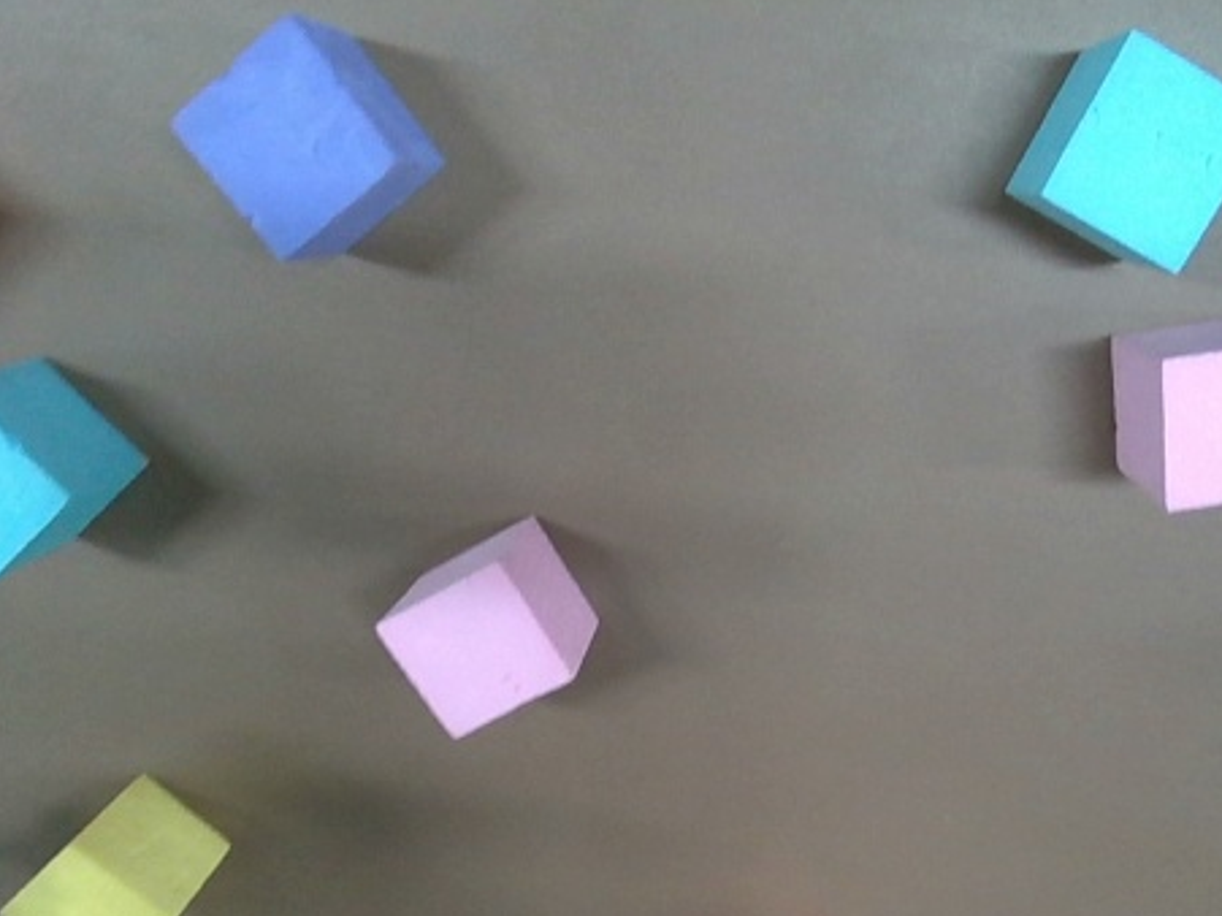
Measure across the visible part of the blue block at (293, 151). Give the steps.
Real span ≈ 7.4 cm
Opposite edges: (234, 202), (383, 76)
Apparent span = √((383 - 234)² + (202 - 76)²) = 195 px
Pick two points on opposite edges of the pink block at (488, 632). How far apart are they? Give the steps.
Real span ≈ 8.3 cm
Opposite edges: (412, 680), (574, 580)
Apparent span = √((574 - 412)² + (680 - 580)²) = 190 px
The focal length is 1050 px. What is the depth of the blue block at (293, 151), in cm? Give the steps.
Depth = focal length · real span / apparent span = 1050 · 7.4 / 195 = 39.8 cm
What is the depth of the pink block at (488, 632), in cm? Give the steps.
Depth = focal length · real span / apparent span = 1050 · 8.3 / 190 = 45.9 cm
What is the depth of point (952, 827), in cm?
53.0
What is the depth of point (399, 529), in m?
0.481
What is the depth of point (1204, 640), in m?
0.489
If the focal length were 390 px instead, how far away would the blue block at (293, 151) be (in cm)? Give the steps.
Depth = focal length · real span / apparent span = 390 · 7.4 / 195 = 14.8 cm
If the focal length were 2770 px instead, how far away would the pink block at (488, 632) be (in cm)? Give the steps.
Depth = focal length · real span / apparent span = 2770 · 8.3 / 190 = 121.0 cm
